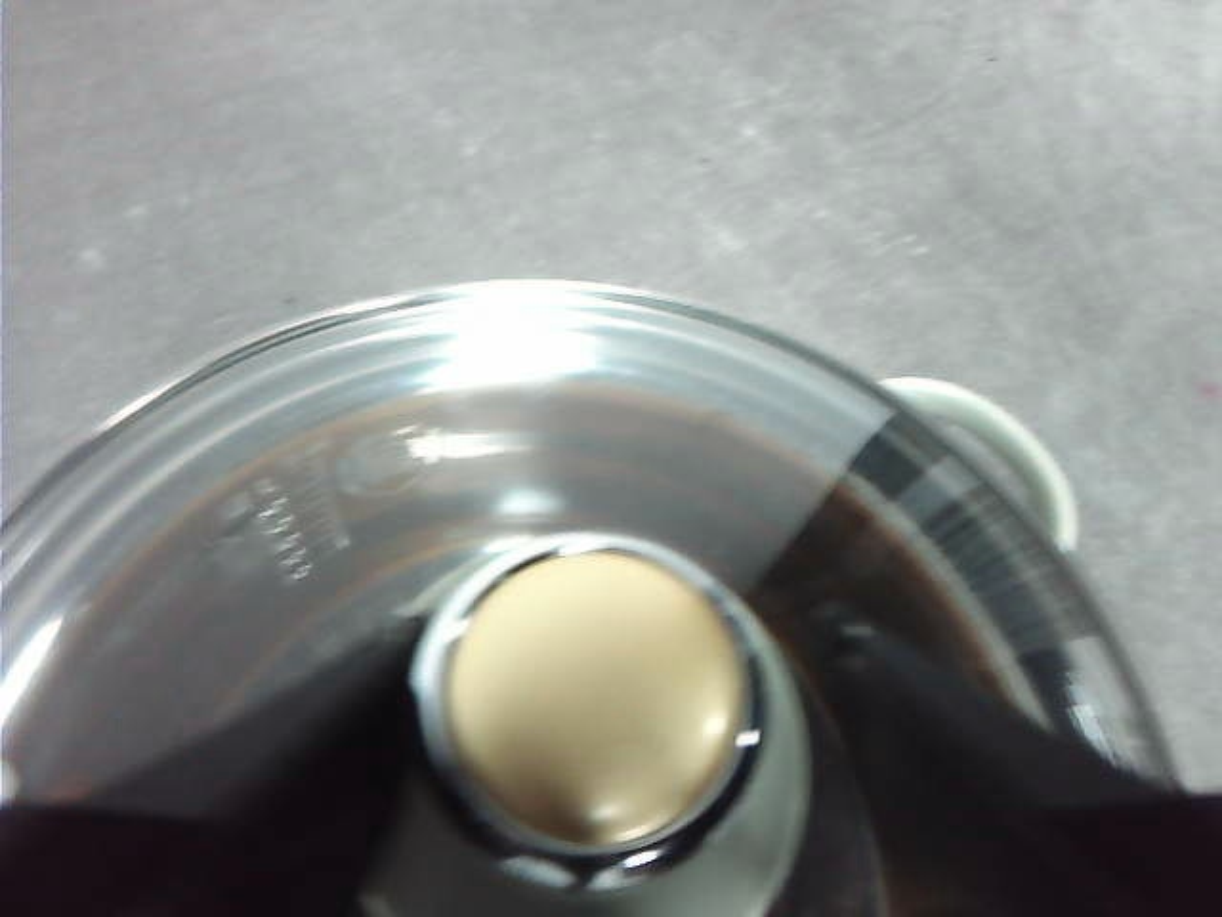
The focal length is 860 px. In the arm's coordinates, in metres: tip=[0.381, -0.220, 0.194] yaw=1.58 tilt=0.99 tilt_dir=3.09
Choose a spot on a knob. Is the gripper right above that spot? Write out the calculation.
Knob: at (596, 694)
Where the gripper would land: (624, 635)
Error right in the image ≈ -0.005 m
Error up in the image ≈ -0.015 m
Image right, in the arm's axes = (cos(yaw), sin(yaw)) = (cos(1.58), sin(1.58)) = (-0.009, 1.000)
Image up, in the arm's axes = (-sin(yaw), cos(yaw)) = (-1.000, -0.009)
Move = error right · image right + error up · image up = -0.005 · (-0.009, 1.000) + (-0.015) · (-1.000, -0.009) = (0.015, -0.005) m
Goal = tip + move = (0.381, -0.220) + (0.015, -0.005) = (0.396, -0.225) m
Length of the move = √(0.015² + (-0.005)²) = 0.016 m
Lined up (within 0.02 m)? 0.016 < 0.02, so yes
